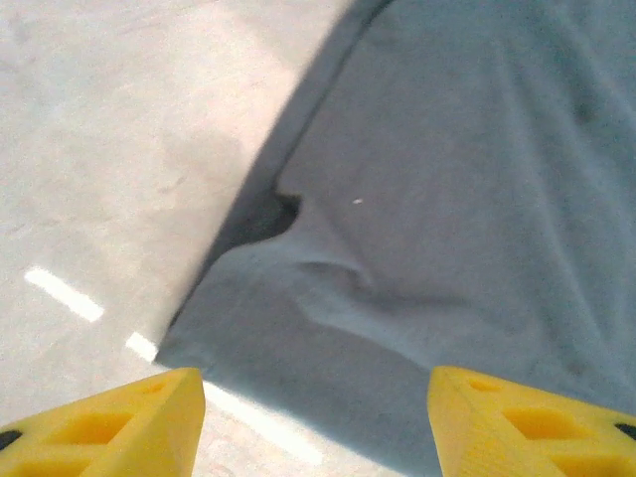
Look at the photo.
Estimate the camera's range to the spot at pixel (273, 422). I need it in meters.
It's roughly 0.194 meters from the lens.
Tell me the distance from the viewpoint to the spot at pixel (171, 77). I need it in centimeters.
That's 15.4 centimeters.
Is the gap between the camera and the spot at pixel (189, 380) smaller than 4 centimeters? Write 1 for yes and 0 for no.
0
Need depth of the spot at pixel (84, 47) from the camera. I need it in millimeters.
Close to 144 millimeters.
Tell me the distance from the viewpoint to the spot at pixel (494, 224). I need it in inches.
Its depth is about 8.0 inches.
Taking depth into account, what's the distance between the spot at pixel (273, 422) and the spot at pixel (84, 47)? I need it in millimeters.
I get 183 millimeters.
